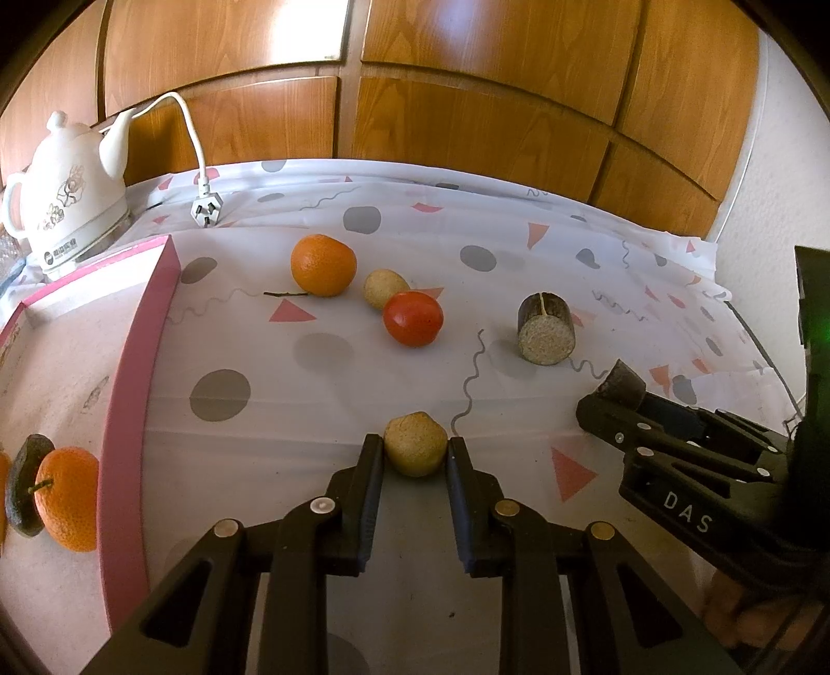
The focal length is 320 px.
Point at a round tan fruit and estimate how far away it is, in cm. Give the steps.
Location: (413, 439)
Opposite edges: (407, 415), (426, 475)
Apparent size = sqrt((426 - 407)^2 + (475 - 415)^2) = 63 px
Actual size ≈ 2.3 cm
Distance from the camera = focal length * actual size / apparent size = 320 * 2.3 / 63 = 11.7 cm
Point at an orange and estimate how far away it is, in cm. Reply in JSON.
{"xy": [324, 266], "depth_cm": 16.6}
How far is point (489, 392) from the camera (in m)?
0.15
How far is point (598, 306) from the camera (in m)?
0.23
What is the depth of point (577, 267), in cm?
27.3
